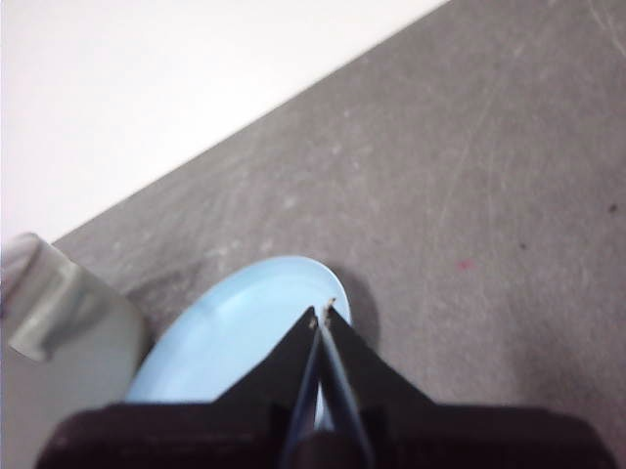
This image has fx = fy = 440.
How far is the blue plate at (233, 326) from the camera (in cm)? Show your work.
Physical size ≈ 18.9 cm
Edges: (130, 389), (333, 274)
Size in the image = sqrt((333 - 130)^2 + (389 - 274)^2) = 233 px
Distance from the camera = focal length * physical size / size in the image = 440 * 18.9 / 233 = 35.7 cm
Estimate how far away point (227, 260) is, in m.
0.48
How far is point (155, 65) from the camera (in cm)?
74.4
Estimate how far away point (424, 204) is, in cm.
35.8
